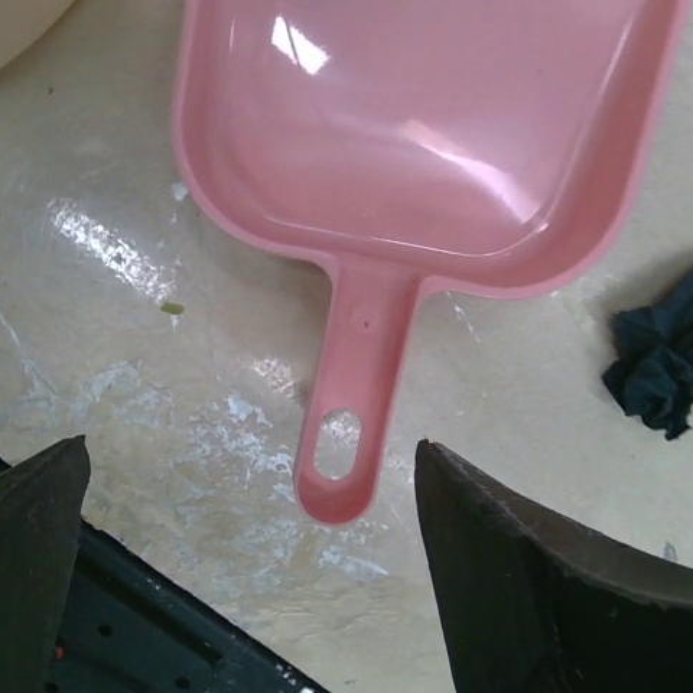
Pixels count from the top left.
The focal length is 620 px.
gripper advance needed to reach the pink dustpan at 412,136 (inches): 4.3
the pink dustpan at 412,136 horizontal side vs hand: right
